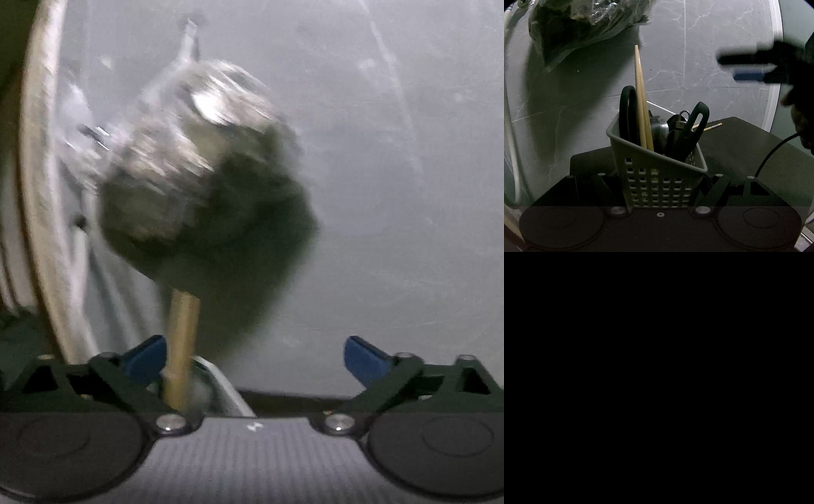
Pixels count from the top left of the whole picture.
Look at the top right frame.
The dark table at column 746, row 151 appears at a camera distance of 375 millimeters.
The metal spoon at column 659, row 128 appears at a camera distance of 165 millimeters.
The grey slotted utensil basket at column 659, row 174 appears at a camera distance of 105 millimeters.
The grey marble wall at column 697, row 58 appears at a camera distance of 425 millimeters.
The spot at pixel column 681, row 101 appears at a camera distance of 465 millimeters.
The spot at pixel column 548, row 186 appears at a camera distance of 344 millimeters.
